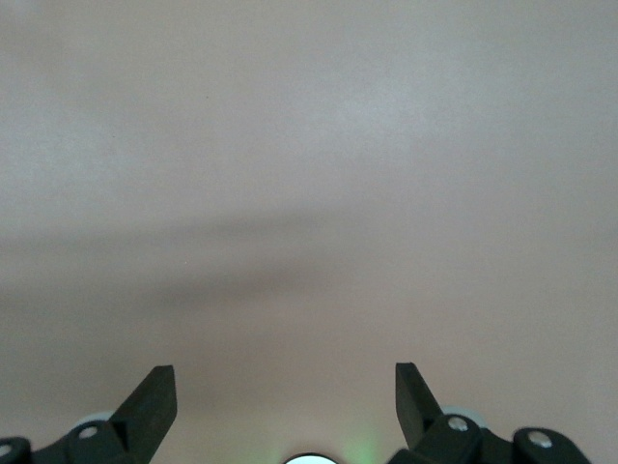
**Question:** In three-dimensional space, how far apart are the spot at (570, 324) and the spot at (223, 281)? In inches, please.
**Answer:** 23.5 inches

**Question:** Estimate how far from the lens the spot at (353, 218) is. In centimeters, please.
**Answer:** 61.2 centimeters

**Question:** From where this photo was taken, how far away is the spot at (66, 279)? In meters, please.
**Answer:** 0.650 meters

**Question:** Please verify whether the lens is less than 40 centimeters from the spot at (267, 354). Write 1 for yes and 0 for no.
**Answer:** 0

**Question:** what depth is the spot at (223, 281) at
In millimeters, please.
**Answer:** 641 millimeters

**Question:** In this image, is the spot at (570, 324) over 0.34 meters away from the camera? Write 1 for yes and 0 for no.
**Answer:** 1

